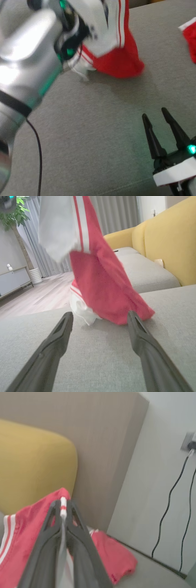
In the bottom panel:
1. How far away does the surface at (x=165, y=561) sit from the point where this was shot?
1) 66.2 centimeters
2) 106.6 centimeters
2
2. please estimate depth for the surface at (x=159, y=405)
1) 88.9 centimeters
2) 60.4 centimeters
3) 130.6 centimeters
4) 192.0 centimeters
1
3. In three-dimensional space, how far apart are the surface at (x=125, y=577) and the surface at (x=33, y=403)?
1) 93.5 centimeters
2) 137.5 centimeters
1
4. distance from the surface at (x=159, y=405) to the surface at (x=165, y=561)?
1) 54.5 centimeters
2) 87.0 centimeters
2
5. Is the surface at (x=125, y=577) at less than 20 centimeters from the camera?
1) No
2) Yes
1
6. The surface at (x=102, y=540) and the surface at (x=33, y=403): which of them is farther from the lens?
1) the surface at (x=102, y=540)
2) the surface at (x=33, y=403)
2
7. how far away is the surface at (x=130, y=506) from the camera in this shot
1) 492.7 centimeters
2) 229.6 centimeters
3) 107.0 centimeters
3
